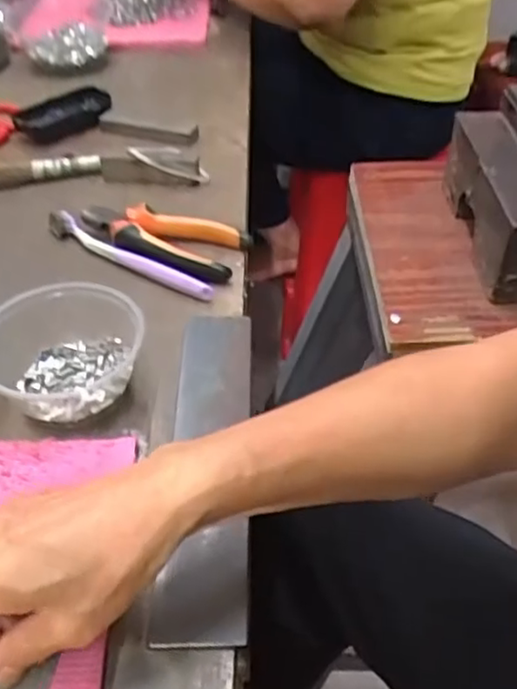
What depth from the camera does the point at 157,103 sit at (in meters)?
0.867

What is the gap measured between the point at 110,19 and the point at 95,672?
0.868 m

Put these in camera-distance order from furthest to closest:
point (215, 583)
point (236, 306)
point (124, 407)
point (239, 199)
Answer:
1. point (239, 199)
2. point (236, 306)
3. point (124, 407)
4. point (215, 583)

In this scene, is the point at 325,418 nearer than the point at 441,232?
Yes

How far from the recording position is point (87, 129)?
2.416 ft

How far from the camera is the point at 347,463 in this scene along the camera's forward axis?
31.6cm

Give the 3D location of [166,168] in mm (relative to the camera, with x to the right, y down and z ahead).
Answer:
(-89, -171, 647)

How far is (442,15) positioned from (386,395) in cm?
91.3

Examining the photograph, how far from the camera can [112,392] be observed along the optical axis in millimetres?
430

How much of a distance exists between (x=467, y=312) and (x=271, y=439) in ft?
1.041

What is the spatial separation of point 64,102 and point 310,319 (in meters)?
0.418

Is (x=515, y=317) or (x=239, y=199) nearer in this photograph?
(x=515, y=317)

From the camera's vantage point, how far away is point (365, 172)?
75.9cm

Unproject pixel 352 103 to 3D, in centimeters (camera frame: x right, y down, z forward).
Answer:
(16.1, -41.5, 115.1)

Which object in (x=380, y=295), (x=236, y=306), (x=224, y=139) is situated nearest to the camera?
(x=236, y=306)

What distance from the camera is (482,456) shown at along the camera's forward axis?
334 mm

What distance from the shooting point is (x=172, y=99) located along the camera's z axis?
2.789 feet

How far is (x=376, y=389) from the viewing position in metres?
0.331

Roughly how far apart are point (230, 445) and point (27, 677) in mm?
147

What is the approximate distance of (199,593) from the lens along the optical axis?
34.9 cm

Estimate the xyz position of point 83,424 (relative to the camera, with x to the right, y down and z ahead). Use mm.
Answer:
(-115, 53, 434)

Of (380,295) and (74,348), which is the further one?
(380,295)

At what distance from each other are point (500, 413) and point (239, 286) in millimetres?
263
